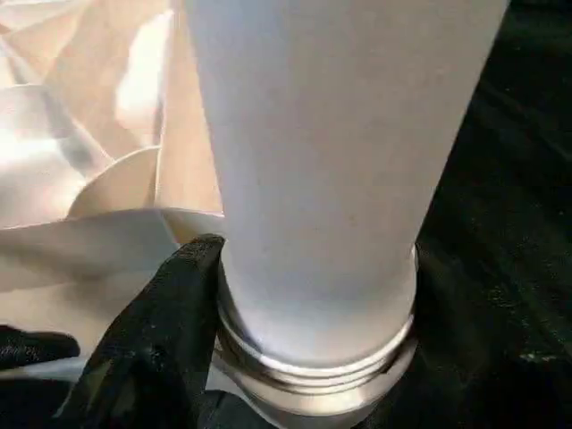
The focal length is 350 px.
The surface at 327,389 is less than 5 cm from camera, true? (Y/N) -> N
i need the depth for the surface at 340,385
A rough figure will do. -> 8 cm
